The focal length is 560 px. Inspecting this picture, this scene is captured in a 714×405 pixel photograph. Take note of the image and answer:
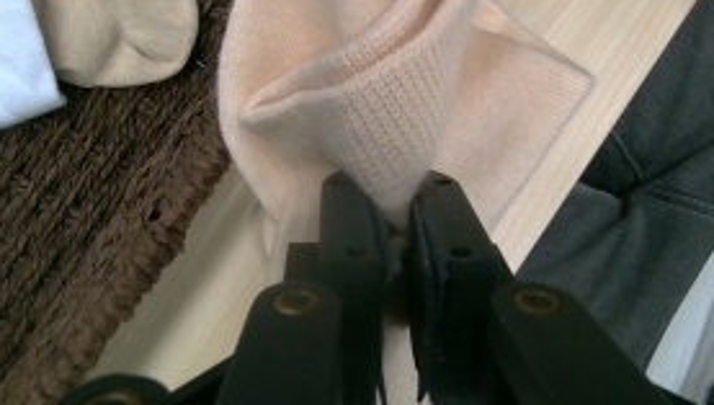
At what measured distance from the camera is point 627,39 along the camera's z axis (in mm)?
279

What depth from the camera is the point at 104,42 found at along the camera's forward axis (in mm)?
204

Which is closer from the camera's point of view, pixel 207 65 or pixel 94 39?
pixel 94 39

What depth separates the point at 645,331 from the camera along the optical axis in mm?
384

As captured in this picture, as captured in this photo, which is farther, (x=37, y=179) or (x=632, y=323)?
(x=632, y=323)

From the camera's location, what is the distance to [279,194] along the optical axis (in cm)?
13.1

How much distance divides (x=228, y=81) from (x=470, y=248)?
0.062 meters

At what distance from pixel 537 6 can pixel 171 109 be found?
0.573ft

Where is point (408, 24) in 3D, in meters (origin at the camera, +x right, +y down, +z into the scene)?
(0.009, -0.030, 0.092)

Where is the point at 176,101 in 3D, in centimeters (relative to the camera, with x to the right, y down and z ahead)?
(-7.3, -4.1, 22.2)

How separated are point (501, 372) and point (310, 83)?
0.058 metres

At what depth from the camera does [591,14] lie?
0.890 feet

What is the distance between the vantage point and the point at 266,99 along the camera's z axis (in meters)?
0.112

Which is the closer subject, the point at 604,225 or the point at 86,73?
the point at 86,73

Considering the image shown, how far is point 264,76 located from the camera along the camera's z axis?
0.116 m

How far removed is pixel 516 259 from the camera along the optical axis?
0.913 ft

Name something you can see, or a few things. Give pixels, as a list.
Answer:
- peach sock (367, 63)

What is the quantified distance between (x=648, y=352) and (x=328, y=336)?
15.06 inches
